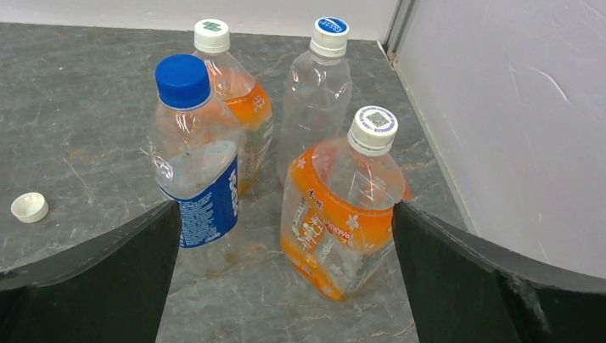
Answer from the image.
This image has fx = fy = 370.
How far off is the surface at (280, 95) from whoever took this picture in cm? Answer: about 56.4 centimeters
Can you estimate how far the surface at (288, 210) is from the surface at (232, 98) in cm? Answer: about 11.3 centimeters
How far does the surface at (128, 23) lie from the point of view of this shot in cm? Answer: about 64.0 centimeters
Between the surface at (44, 88) and the surface at (60, 243), which is at greater depth? Answer: the surface at (44, 88)
Tell me the distance between the surface at (60, 243) and the surface at (38, 254). Measure in cm. Answer: about 2.1 centimeters
how far is the surface at (44, 88) from the surface at (128, 23) in real life
Measure in cm. Answer: about 20.8 centimeters
